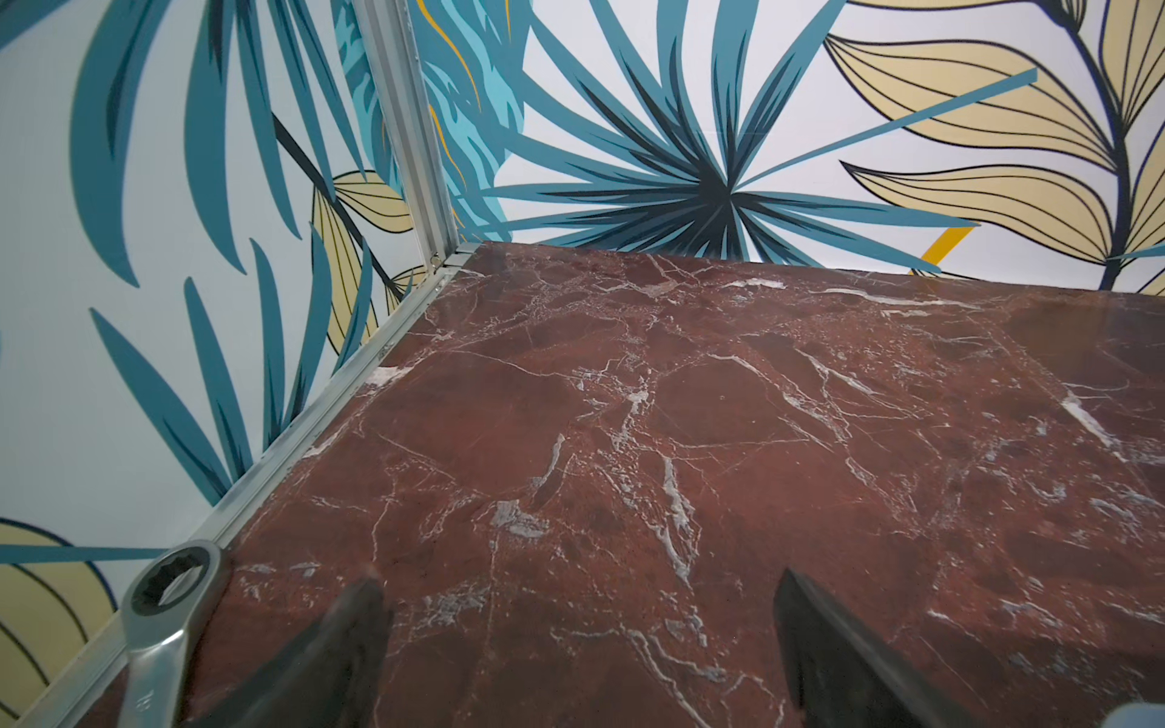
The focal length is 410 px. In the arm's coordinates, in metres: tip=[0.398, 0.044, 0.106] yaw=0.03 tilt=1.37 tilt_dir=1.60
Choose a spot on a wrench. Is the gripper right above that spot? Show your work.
Wrench: at (163, 598)
Where the gripper would land: (578, 712)
Gap right in the image ≈ -0.183 m
Gap up in the image ≈ 0.037 m
Image right, in the arm's axes = (cos(yaw), sin(yaw)) = (cos(0.03), sin(0.03)) = (1.000, 0.030)
Image up, in the arm's axes = (-sin(yaw), cos(yaw)) = (-0.030, 1.000)
Move = gap right * image right + gap up * image up = -0.183 * (1.000, 0.030) + 0.037 * (-0.030, 1.000) = (-0.184, 0.032) m
Target = tip + move = (0.398, 0.044) + (-0.184, 0.032) = (0.214, 0.076) m
Length of the move = sqrt((-0.184)^2 + 0.032^2) = 0.187 m
Lined up (within 0.02 m)? 0.187 >= 0.02, so no
